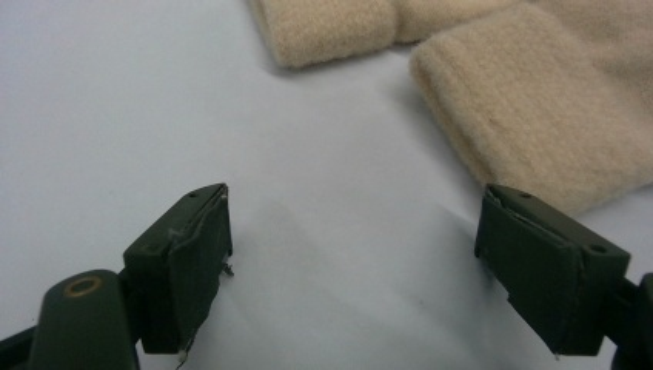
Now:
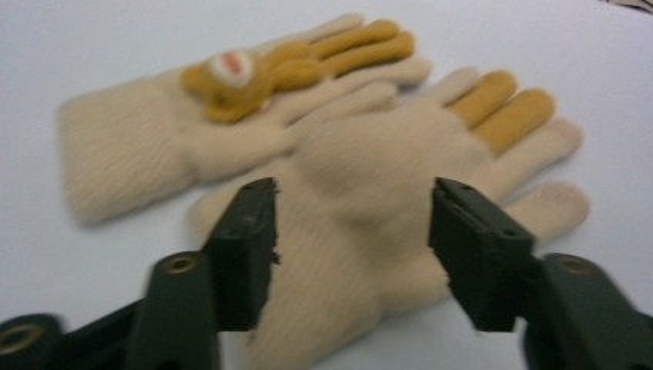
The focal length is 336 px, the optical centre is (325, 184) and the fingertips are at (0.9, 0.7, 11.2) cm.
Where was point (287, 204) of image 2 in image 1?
[543, 43]
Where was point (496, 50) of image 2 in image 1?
out of view
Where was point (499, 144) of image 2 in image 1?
out of view
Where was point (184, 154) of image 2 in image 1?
[397, 0]
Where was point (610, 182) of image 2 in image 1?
out of view
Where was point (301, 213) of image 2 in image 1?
[558, 54]
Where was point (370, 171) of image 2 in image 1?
[649, 12]
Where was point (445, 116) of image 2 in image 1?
out of view
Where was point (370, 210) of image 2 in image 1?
[647, 55]
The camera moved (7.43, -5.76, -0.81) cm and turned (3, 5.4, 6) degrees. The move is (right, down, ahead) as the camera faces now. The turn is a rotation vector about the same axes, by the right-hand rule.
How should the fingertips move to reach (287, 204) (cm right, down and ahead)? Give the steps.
Match in image 1: (543, 43)
Lens distortion: small
With the camera's turn undone = (543, 43) rotated by (-3, -5.4, -6) degrees = (483, 51)
Shift in x = 483 - 287 = 196 px
Pixels from centre = 483 - 325 = 158 px
Depth = (focal length * move right - pixels from centre * move ahead) / shift = (336 * 7.43 - 158 * (-0.81)) / 196 = (2496.48 - (-127.98)) / 196 = 2624.46 / 196 = 13.4 cm
Right of the camera = (x - centre x) * depth / focal length = (287 - 325) * 13.4 / 336 = -1.5 cm
Down from the camera = (y - centre y) * depth / focal length = (204 - 184) * 13.4 / 336 = 0.8 cm
Offset = (right, down, depth) - fingertips = (-1.5, 0.8, 13.4) - (0.9, 0.7, 11.2) = (-2.4, 0.1, 2.2) cm
Between the fingers? no
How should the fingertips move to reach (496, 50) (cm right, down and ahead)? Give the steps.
Match in image 1: out of view, so can't triangulate
Depth ≈ 23.2 cm
Right of the camera ≈ 11.9 cm
Down from the camera ≈ -9.4 cm
Offset = (right, down, depth) - fingertips = (11.9, -9.4, 23.2) - (0.9, 0.7, 11.2) = (11.0, -10.1, 12.0) cm
Between the fingers? no
